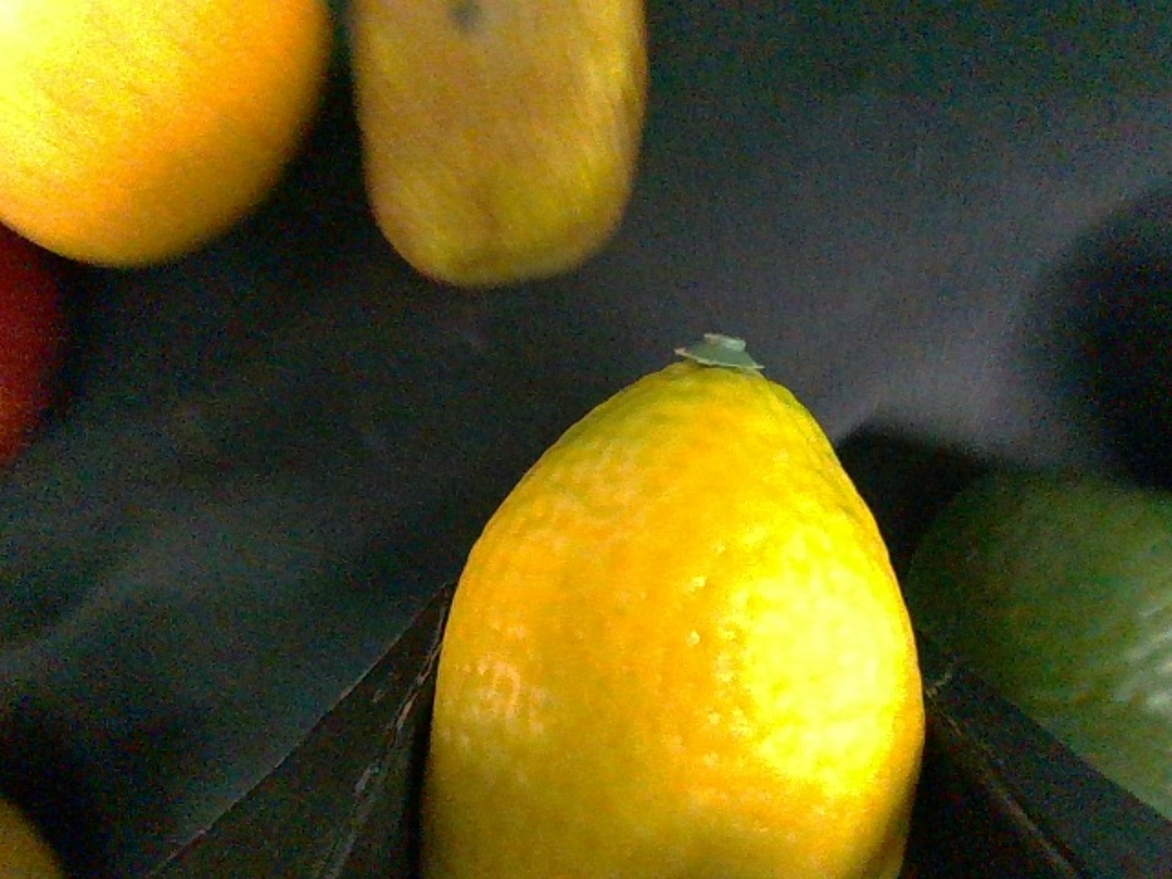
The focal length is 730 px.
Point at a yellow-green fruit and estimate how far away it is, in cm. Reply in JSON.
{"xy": [497, 129], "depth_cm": 12.5}
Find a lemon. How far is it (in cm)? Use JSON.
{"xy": [678, 641], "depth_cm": 6.5}
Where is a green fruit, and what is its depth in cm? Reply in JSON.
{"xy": [1063, 625], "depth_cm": 10.6}
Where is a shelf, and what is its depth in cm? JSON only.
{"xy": [879, 184], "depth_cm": 15.8}
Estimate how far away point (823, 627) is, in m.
0.068
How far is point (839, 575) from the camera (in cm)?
7.1
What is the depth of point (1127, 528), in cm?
10.9
